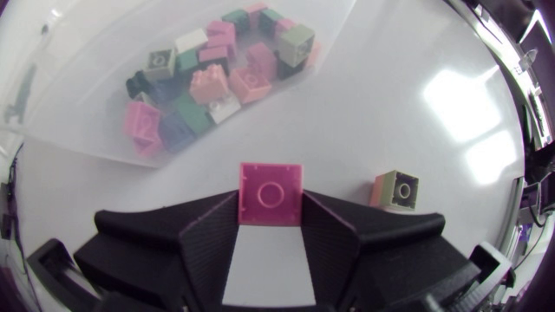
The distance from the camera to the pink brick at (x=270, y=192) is 3.7 inches.
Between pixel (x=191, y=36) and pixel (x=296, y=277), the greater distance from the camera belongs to pixel (x=296, y=277).
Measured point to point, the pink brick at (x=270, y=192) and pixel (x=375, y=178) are 5.6 inches apart.
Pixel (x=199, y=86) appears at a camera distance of 4.9 inches.
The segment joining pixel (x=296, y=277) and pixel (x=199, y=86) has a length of 7.3 inches.
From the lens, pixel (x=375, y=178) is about 7.2 inches away.
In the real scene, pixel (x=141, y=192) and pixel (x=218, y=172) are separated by 3.8 inches, point to point.
